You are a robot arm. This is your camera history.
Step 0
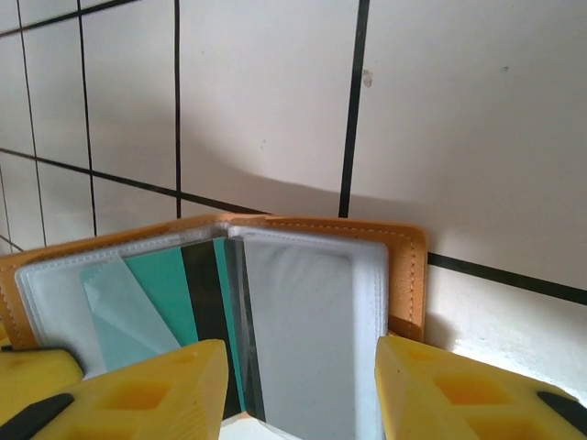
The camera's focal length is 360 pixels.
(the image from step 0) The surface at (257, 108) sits 6.0 inches from the camera.
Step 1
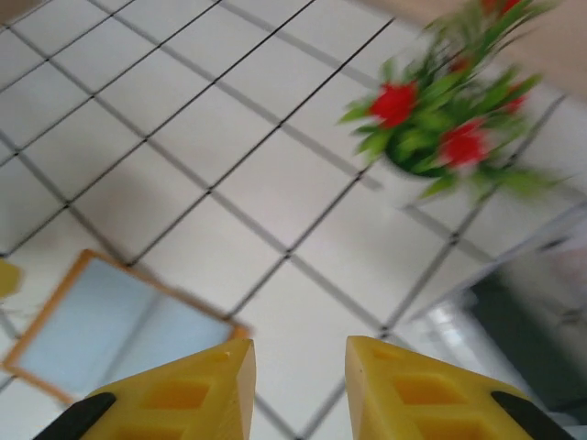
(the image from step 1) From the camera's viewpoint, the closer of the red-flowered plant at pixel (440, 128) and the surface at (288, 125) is the red-flowered plant at pixel (440, 128).
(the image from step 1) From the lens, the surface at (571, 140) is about 13.2 inches away.
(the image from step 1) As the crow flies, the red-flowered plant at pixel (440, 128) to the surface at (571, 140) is 8.4 inches.
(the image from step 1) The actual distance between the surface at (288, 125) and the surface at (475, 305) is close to 9.5 inches.
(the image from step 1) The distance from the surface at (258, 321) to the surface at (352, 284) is 3.2 inches.
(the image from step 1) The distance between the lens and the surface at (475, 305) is 8.5 inches.
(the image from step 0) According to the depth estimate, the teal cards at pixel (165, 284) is 5.3 inches from the camera.
